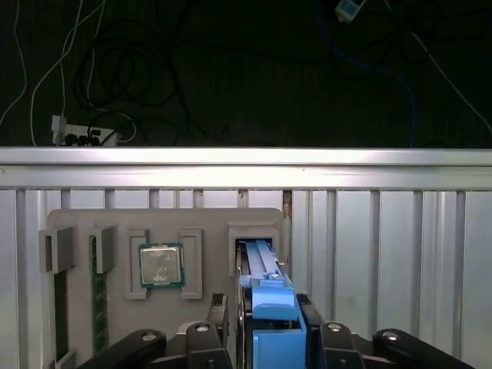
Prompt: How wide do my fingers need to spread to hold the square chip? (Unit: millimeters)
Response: 34

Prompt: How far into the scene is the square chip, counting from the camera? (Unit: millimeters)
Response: 253

